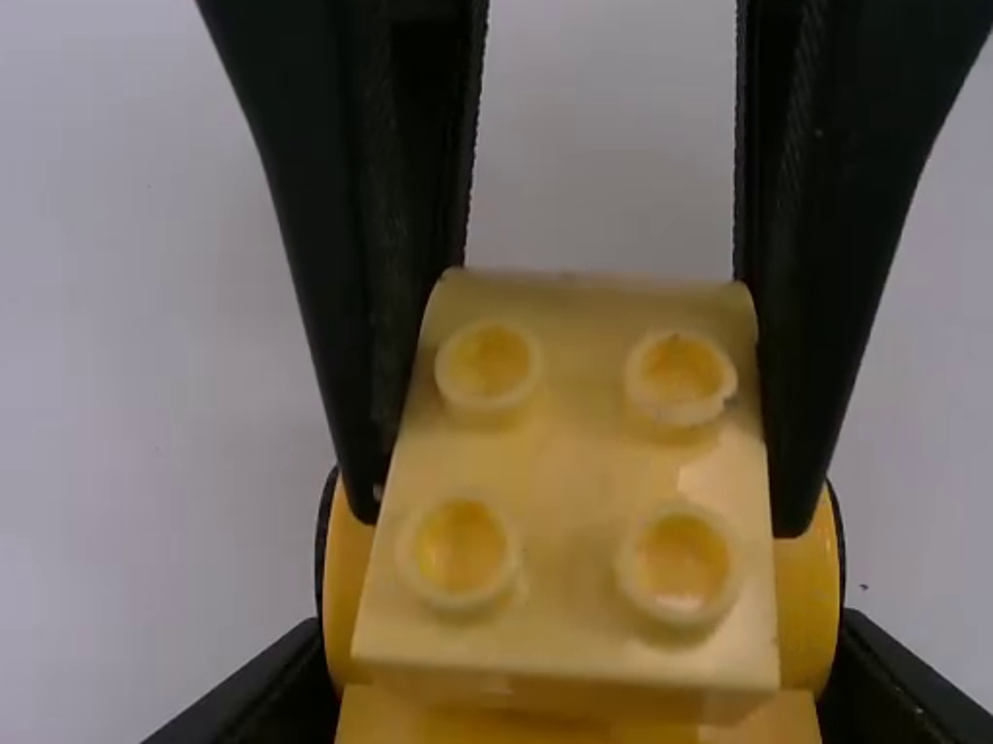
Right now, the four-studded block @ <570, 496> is 4 centimetres from the gripper tips.
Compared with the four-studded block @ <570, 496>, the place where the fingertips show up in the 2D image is lower.
